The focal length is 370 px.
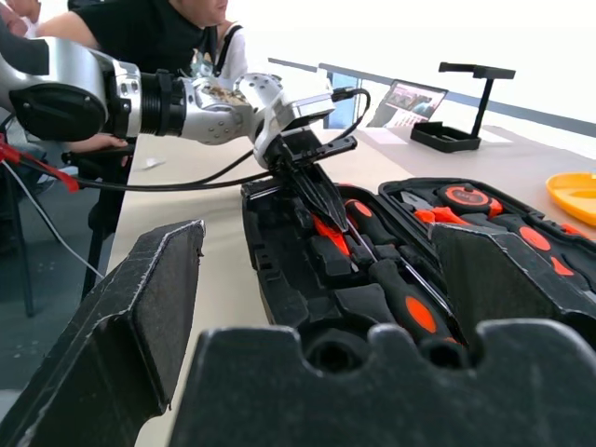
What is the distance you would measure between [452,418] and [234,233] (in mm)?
326

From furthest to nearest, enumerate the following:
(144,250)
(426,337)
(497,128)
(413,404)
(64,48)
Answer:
1. (497,128)
2. (64,48)
3. (426,337)
4. (144,250)
5. (413,404)

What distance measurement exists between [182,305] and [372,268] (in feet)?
0.683

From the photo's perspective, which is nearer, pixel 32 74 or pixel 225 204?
pixel 32 74

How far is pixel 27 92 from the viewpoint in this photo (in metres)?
0.265

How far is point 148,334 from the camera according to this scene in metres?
0.062

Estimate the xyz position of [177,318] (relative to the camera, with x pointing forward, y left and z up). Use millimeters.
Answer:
(77, 25, -21)

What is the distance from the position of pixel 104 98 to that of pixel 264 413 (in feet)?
1.108

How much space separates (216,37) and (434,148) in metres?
0.846

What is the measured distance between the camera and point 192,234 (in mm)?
95

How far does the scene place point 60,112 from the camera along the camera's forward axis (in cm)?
28.2

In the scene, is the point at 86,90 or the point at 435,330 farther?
the point at 86,90

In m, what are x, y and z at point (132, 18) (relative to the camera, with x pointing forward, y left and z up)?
(0.907, 0.410, 0.502)

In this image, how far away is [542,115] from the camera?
2.800ft

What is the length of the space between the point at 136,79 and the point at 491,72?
1.980 ft

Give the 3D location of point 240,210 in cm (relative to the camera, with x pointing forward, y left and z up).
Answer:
(39.6, 6.0, 0.9)

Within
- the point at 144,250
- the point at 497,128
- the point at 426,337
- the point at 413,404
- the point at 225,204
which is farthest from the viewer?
the point at 497,128

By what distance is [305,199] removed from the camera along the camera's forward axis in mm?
328

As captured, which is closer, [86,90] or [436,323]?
[436,323]

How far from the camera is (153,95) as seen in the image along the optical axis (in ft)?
1.100

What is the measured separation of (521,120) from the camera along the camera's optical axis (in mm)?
894

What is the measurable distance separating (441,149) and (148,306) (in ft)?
2.219

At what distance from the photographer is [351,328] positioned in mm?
227
